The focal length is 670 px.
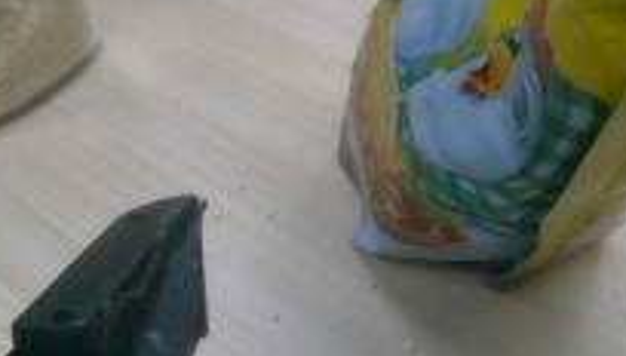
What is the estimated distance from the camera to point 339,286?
0.19m

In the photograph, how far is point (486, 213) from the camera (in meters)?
0.14

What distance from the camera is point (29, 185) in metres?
0.22

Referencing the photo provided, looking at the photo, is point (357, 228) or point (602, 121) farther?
point (357, 228)

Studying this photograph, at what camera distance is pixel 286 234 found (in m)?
0.20

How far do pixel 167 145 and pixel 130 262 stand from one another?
0.15m

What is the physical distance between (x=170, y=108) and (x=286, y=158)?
0.158 feet

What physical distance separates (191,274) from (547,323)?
11.6 centimetres

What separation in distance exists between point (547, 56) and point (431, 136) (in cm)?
4.1

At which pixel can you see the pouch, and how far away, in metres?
(544, 53), 0.110 metres

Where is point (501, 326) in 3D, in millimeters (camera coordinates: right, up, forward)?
(51, -40, 175)

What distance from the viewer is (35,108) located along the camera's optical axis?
24.0 cm

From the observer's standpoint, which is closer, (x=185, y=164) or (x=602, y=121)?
(x=602, y=121)

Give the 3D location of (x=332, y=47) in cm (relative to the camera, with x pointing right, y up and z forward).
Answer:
(0.8, 5.0, 25.9)

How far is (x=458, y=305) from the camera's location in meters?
0.18

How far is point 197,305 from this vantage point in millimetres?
97

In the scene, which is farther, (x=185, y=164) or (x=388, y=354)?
(x=185, y=164)

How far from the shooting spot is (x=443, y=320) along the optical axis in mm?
178
